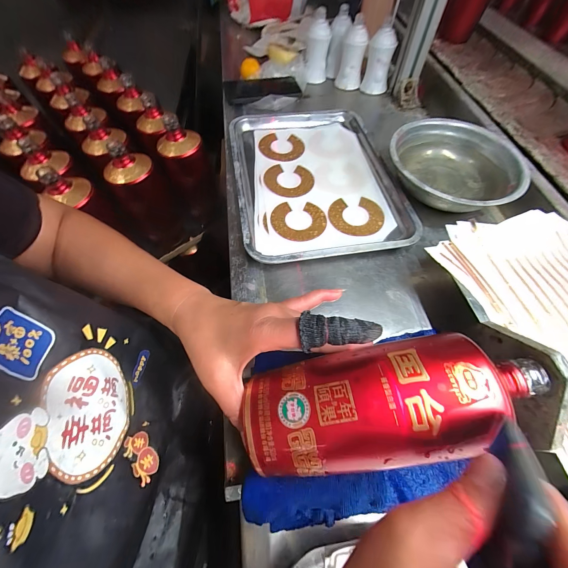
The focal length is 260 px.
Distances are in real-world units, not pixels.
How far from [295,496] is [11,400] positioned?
19.7cm

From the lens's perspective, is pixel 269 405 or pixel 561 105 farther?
pixel 561 105

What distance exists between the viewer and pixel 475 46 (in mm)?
697

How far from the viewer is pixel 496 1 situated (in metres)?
0.811

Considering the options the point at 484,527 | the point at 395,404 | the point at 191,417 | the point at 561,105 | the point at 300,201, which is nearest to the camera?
the point at 484,527

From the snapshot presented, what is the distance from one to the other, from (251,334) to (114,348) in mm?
128

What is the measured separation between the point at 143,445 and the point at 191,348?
0.096m

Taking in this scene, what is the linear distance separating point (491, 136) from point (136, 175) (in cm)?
58.7

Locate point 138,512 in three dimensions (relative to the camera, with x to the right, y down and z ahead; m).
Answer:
(-0.110, 0.172, 0.199)

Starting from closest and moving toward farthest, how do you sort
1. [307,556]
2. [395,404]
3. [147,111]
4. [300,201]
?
[395,404], [307,556], [300,201], [147,111]

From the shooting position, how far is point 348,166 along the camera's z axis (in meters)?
0.465

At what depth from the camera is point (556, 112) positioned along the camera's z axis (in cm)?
52.4

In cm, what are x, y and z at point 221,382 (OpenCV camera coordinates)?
(-4.8, 7.6, 20.2)

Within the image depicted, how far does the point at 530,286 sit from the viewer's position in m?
0.298

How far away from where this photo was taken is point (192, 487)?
278 millimetres

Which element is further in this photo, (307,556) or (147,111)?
(147,111)

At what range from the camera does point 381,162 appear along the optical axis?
1.539 feet

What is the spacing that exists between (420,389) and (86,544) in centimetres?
22.8

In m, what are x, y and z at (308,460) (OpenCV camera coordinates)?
(0.016, 0.115, 0.172)

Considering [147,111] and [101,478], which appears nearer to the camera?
[101,478]

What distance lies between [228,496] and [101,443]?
10.6 cm

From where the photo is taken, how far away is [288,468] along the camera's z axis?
0.602 ft

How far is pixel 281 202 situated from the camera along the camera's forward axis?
42.4 cm
